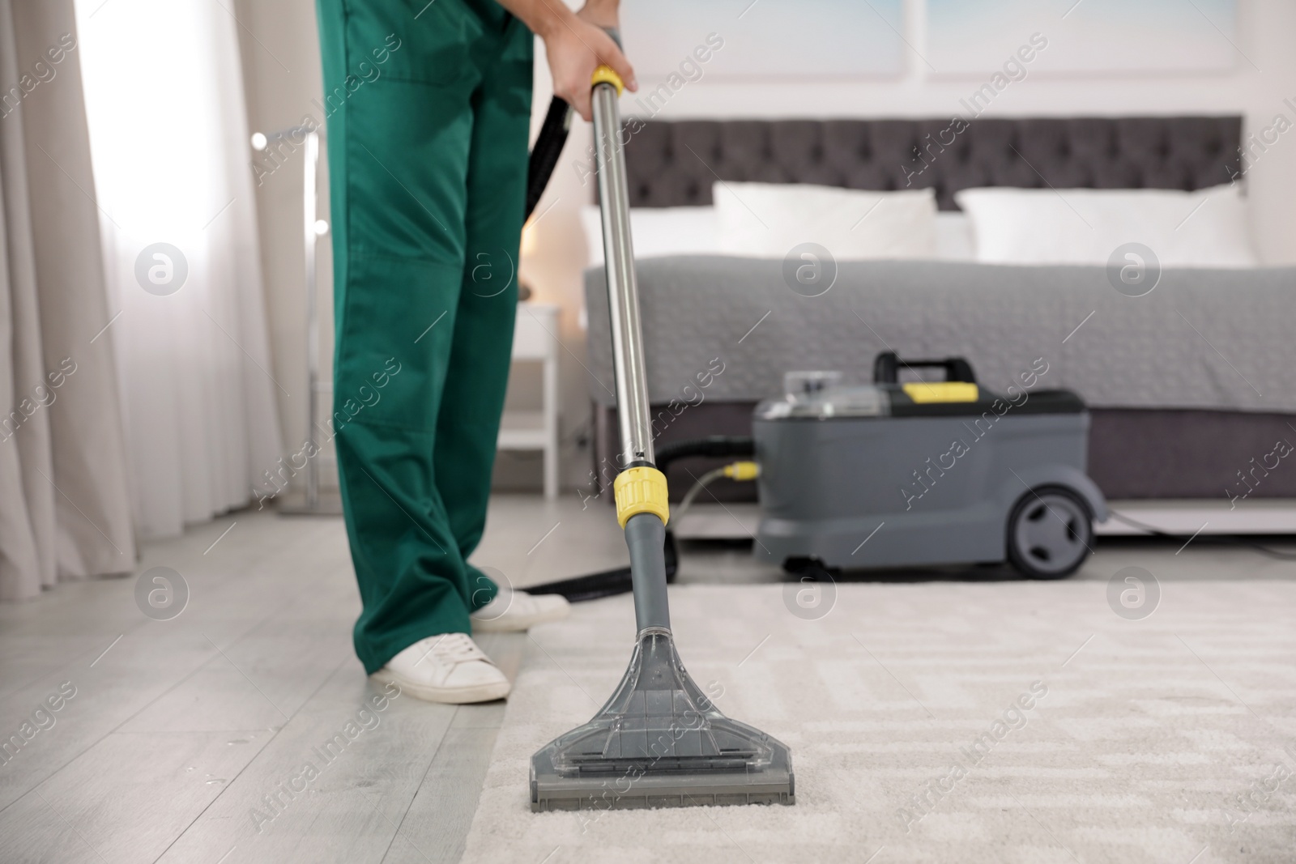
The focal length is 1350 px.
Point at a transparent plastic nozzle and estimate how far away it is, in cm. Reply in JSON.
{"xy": [658, 746], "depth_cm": 122.5}
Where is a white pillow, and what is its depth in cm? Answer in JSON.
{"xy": [1110, 227], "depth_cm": 364.4}
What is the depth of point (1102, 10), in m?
3.944
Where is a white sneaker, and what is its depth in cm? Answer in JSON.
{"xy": [446, 671], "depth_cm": 152.8}
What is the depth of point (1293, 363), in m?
2.484
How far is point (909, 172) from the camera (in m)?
3.973
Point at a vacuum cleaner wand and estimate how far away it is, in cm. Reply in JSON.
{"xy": [654, 683], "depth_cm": 126.2}
